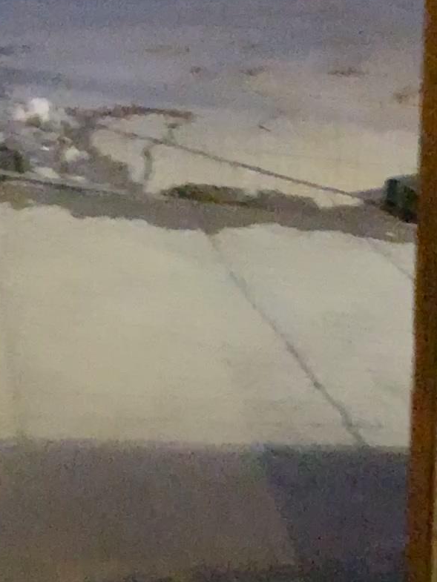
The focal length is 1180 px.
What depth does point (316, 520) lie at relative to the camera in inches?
109

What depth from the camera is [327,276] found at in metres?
4.65

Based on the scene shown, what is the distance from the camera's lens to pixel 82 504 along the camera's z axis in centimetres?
293

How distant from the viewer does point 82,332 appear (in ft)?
13.9

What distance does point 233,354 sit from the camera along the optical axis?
3917 millimetres

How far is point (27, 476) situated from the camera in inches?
123
